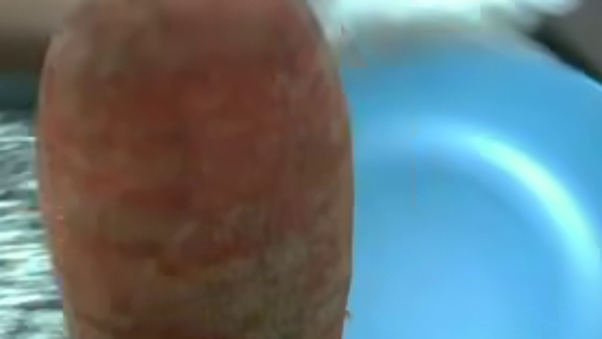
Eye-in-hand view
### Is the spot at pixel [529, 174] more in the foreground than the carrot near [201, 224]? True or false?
false

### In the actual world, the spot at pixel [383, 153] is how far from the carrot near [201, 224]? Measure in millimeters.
235 millimetres

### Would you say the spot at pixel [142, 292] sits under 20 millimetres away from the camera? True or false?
false

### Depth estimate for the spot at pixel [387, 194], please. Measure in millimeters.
290 millimetres

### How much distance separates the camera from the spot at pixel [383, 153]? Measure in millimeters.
287 millimetres

